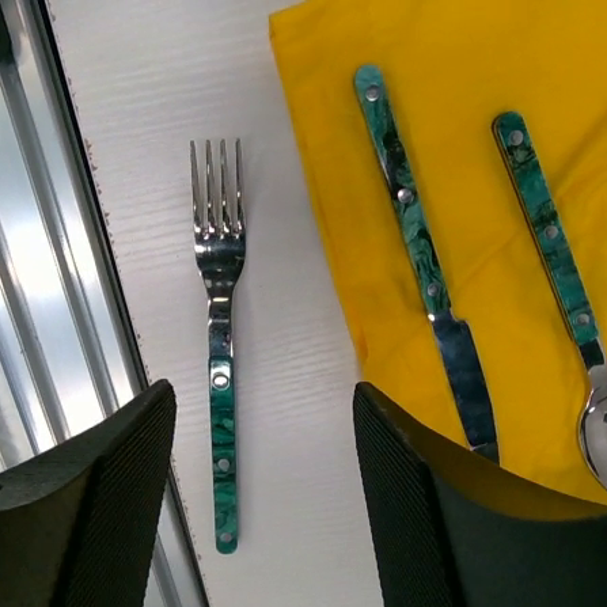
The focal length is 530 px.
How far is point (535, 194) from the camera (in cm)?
23.7
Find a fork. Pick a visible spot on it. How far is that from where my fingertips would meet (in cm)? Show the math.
Where the fingertips would meet: pixel (261, 389), depth ≈ 14.9 cm
Fork: pixel (219, 230), depth ≈ 24.9 cm
Ahead = object depth - fingertip depth = 24.9 - 14.9 = 10.0 cm
Right of the fingertips ≈ -2.1 cm
Down from the fingertips ≈ -6.3 cm
Distance = √(ahead² + right² + down²) = √(10.0² + (-2.1)² + (-6.3)²) = 12.0 cm
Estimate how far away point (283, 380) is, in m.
0.27
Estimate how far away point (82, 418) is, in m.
0.28
